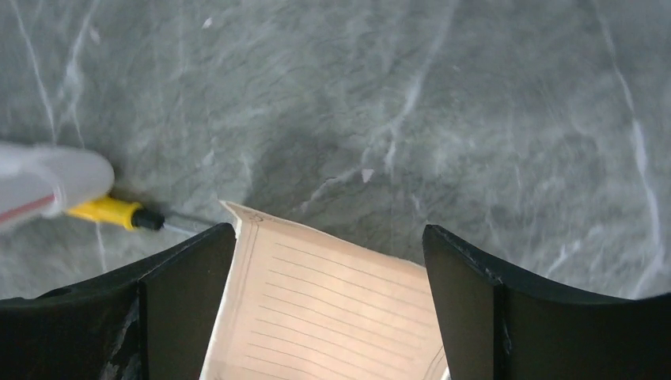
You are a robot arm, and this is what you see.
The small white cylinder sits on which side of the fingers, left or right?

Left.

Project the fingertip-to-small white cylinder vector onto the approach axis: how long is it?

Roughly 4.9 cm.

